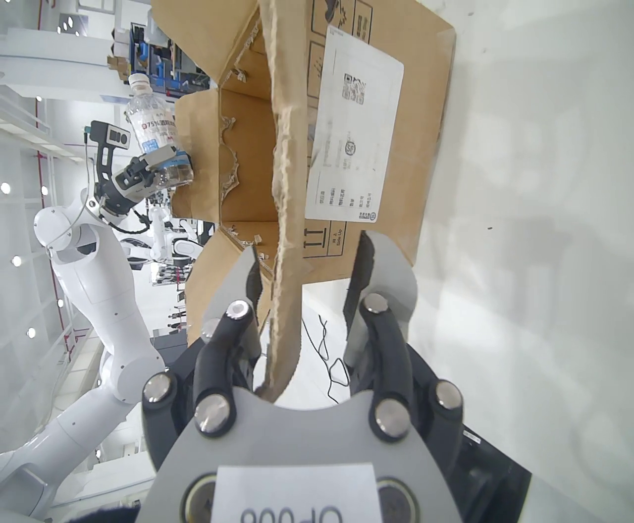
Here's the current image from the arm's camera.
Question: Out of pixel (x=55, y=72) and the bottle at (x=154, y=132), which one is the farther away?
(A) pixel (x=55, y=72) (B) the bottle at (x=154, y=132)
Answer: A

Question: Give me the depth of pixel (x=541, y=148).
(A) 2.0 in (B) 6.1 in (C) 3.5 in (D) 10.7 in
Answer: B

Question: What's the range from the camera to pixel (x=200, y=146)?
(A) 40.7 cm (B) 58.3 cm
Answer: A

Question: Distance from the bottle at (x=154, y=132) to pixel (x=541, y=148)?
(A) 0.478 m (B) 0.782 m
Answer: A

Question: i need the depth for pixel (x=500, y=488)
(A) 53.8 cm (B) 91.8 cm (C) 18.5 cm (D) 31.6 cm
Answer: C

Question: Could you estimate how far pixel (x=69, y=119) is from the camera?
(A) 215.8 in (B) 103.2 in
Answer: A

